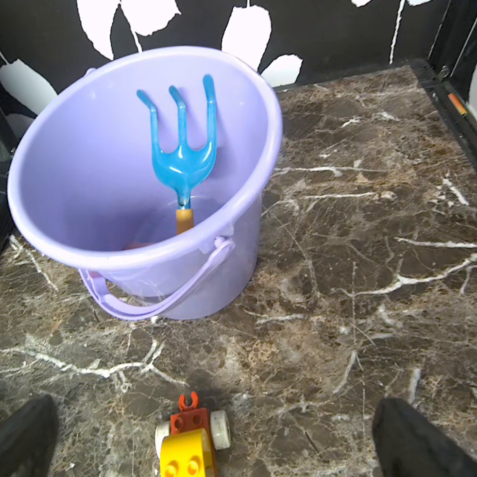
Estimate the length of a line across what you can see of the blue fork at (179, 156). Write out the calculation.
Physical size ≈ 6.8 cm
Edges: (152, 162), (216, 148)
Apparent size = √((216 - 152)² + (162 - 148)²) = 66 px
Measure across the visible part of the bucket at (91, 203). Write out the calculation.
Physical size ≈ 23.0 cm
Edges: (112, 315), (167, 47)
Apparent size = √((167 - 112)² + (315 - 47)²) = 274 px
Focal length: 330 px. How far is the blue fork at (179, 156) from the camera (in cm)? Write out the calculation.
Depth = focal length × physical size / apparent size = 330 × 6.8 / 66 = 34.0 cm
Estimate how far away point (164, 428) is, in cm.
28.2
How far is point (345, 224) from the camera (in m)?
0.381
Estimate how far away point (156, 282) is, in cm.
24.0
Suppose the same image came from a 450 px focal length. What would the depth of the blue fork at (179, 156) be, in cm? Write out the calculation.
Depth = focal length × physical size / apparent size = 450 × 6.8 / 66 = 46.4 cm
